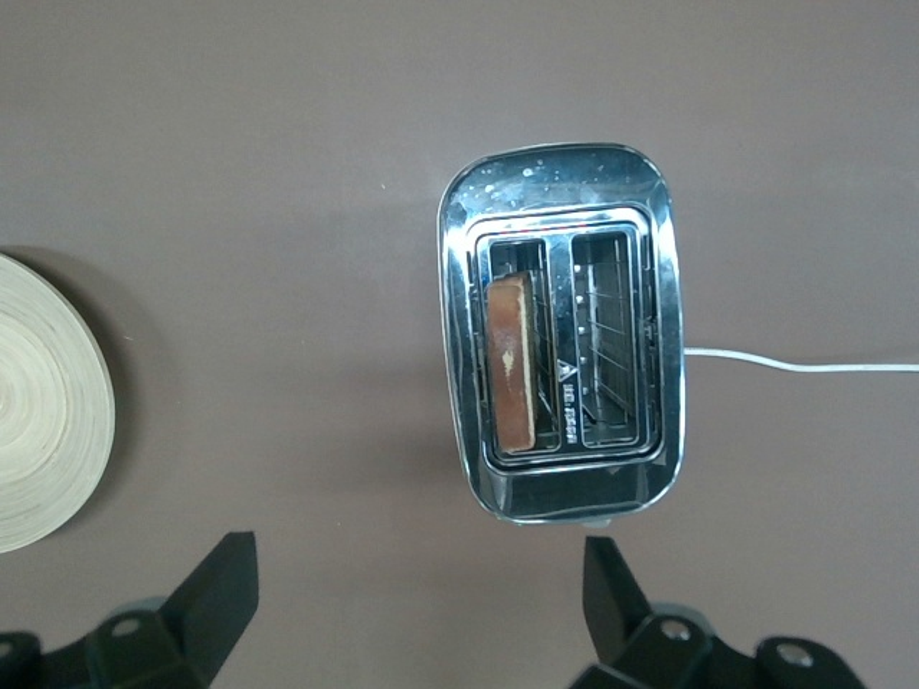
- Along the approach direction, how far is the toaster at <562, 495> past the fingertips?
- ~20.6 centimeters
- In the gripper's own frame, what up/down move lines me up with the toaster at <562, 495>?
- 6.6 centimeters down
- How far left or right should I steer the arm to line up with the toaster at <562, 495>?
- 8.0 centimeters right
